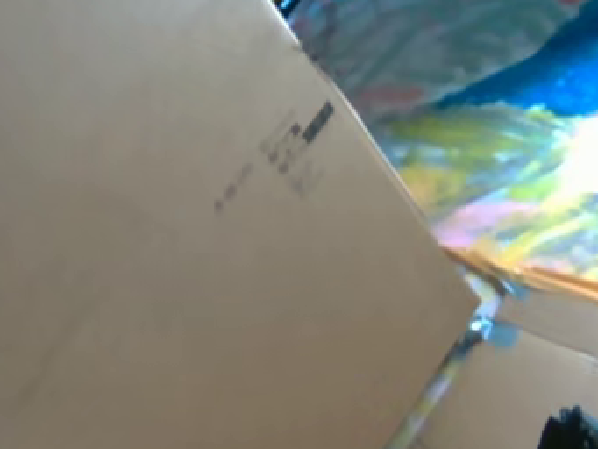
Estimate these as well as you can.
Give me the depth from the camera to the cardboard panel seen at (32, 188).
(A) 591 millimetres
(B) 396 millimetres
(A) 591 millimetres
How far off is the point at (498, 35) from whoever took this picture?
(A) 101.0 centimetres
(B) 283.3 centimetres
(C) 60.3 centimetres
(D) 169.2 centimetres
(D) 169.2 centimetres
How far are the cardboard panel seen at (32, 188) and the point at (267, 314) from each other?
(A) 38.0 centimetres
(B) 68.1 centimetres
(A) 38.0 centimetres
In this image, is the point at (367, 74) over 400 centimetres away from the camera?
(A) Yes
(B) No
(B) No
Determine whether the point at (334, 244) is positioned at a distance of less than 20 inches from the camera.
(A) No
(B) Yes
(A) No
